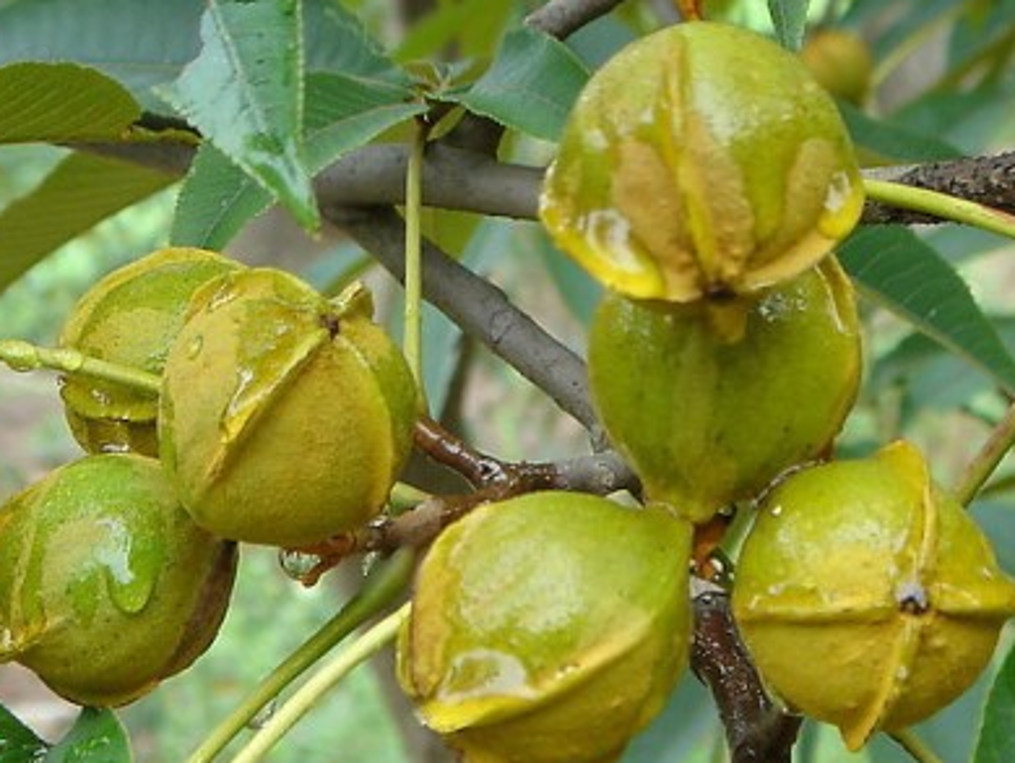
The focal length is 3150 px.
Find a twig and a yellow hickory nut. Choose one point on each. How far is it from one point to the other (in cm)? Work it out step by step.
Twig: at (480, 311), depth ≈ 44.7 cm
Yellow hickory nut: at (701, 167), depth ≈ 34.3 cm
Difference across the image ≈ 2.8 cm
Depth difference = 44.7 - 34.3 = 10.4 cm
Straight-line distance = √(difference across the image² + depth difference²) = √(2.8² + 10.4²) = 10.8 cm
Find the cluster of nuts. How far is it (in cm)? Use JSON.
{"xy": [703, 443], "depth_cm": 36.2}
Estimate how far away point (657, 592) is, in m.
0.360
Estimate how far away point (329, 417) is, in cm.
37.6
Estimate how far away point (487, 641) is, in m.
0.356
